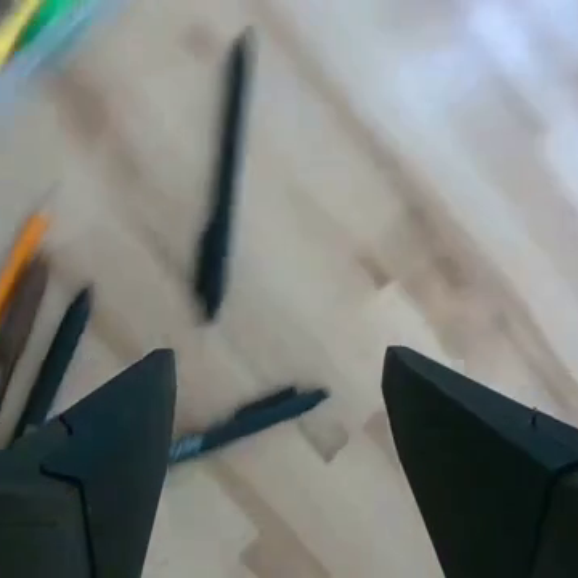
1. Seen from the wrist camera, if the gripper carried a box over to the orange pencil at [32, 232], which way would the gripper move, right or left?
Left
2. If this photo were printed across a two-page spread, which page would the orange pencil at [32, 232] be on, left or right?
Left
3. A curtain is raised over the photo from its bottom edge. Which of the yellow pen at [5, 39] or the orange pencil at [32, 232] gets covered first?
The orange pencil
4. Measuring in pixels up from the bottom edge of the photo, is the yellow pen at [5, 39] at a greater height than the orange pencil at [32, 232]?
Yes
